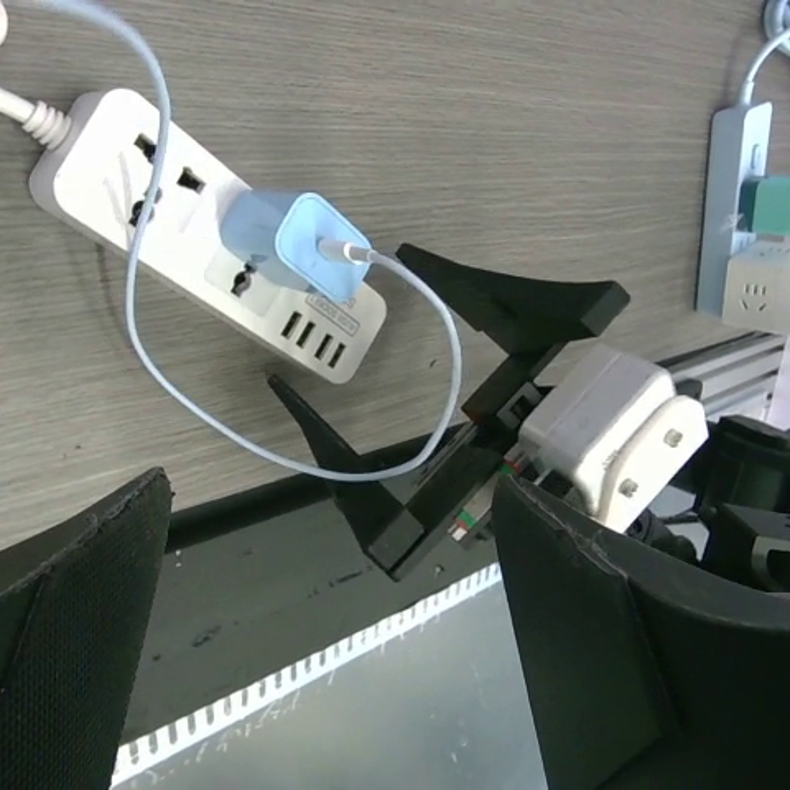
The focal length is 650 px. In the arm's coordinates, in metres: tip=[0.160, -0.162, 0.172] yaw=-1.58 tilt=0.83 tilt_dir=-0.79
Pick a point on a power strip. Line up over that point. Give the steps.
Power strip: pixel (91, 181)
Going straight down, the gripper lands at: (106, 344)
Offset right in the image ≈ -0.009 m
Offset up in the image ≈ 0.065 m
Image right, in the arm's axes = (cos(yaw), sin(yaw)) = (cos(-1.58), sin(-1.58)) = (-0.009, -1.000)
Image up, in the arm's axes = (-sin(yaw), cos(yaw)) = (1.000, -0.009)
Move = offset right × image right + offset up × image up = -0.009 × (-0.009, -1.000) + 0.065 × (1.000, -0.009) = (0.065, 0.008) m
Goal = tip + move = (0.160, -0.162) + (0.065, 0.008) = (0.225, -0.154) m
Length of the move = √(0.065² + 0.008²) = 0.065 m
Lined up before the move (within 0.02 m)? 0.065 ≥ 0.02, so no
